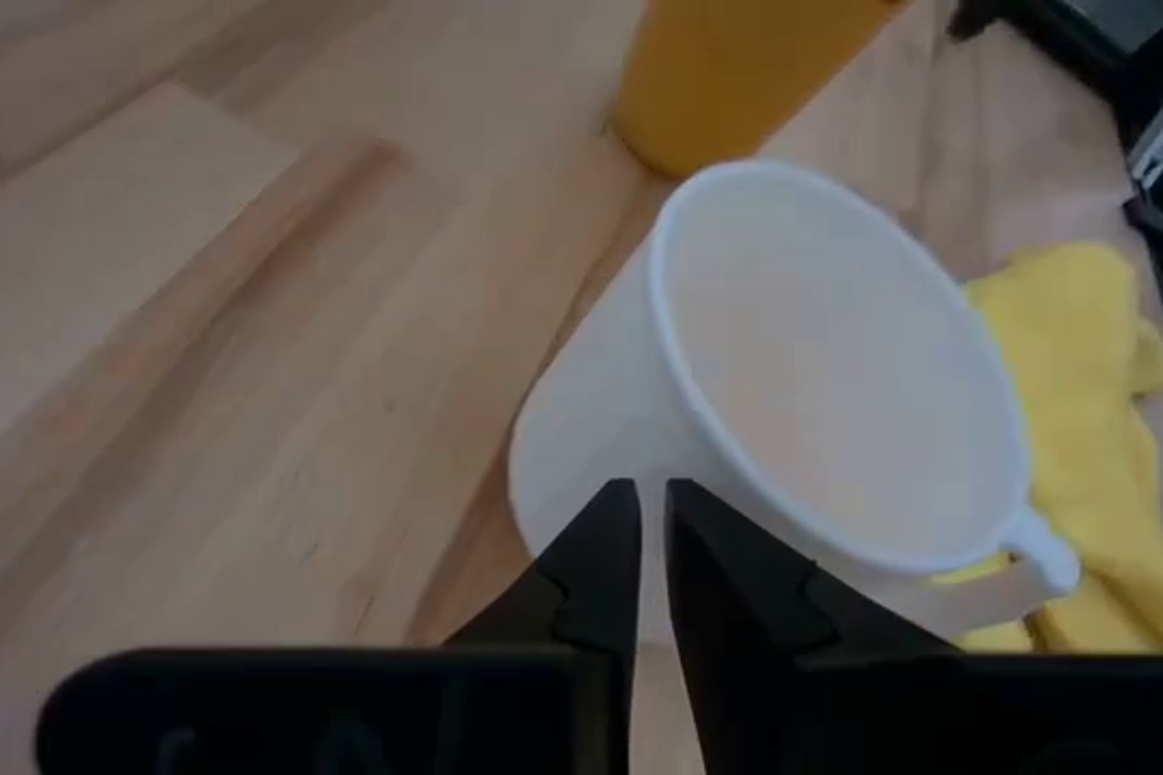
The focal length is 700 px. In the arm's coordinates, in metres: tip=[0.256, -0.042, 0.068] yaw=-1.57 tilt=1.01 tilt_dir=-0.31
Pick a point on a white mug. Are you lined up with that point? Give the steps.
White mug: pixel (776, 369)
Where the gripper would land if lowered straight down: (495, 632)
Error right in the picture: about 0.051 m
Error up in the picture: about 0.059 m
Picture right, in the arm's axes = (cos(yaw), sin(yaw)) = (cos(-1.57), sin(-1.57)) = (0.001, -1.000)
Picture up, in the arm's axes = (-sin(yaw), cos(yaw)) = (1.000, 0.001)
Move = error right * picture right + error up * picture up = 0.051 * (0.001, -1.000) + 0.059 * (1.000, 0.001) = (0.059, -0.051) m
New position = tip + move = (0.256, -0.042) + (0.059, -0.051) = (0.315, -0.093) m
Length of the move = sqrt(0.059^2 + (-0.051)^2) = 0.078 m
Lined up (within 0.02 m)? 0.078 >= 0.02, so no
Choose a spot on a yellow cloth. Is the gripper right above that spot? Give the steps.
Yellow cloth: pixel (1084, 351)
Where the gripper would land if lowered straight down: (495, 632)
Error right in the picture: about 0.232 m
Error up in the picture: about 0.130 m
Picture right, in the arm's axes = (cos(yaw), sin(yaw)) = (cos(-1.57), sin(-1.57)) = (0.001, -1.000)
Picture up, in the arm's axes = (-sin(yaw), cos(yaw)) = (1.000, 0.001)
Move = error right * picture right + error up * picture up = 0.232 * (0.001, -1.000) + 0.130 * (1.000, 0.001) = (0.130, -0.232) m
New position = tip + move = (0.256, -0.042) + (0.130, -0.232) = (0.386, -0.274) m
Length of the move = sqrt(0.130^2 + (-0.232)^2) = 0.266 m
Lined up (within 0.02 m)? 0.266 >= 0.02, so no
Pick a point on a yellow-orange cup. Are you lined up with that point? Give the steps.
Yellow-orange cup: pixel (733, 61)
Where the gripper would land if lowered straight down: (495, 632)
Error right in the picture: about 0.047 m
Error up in the picture: about 0.179 m
Picture right, in the arm's axes = (cos(yaw), sin(yaw)) = (cos(-1.57), sin(-1.57)) = (0.001, -1.000)
Picture up, in the arm's axes = (-sin(yaw), cos(yaw)) = (1.000, 0.001)
Move = error right * picture right + error up * picture up = 0.047 * (0.001, -1.000) + 0.179 * (1.000, 0.001) = (0.179, -0.047) m
New position = tip + move = (0.256, -0.042) + (0.179, -0.047) = (0.435, -0.089) m
Length of the move = sqrt(0.179^2 + (-0.047)^2) = 0.185 m
Lined up (within 0.02 m)? 0.185 >= 0.02, so no
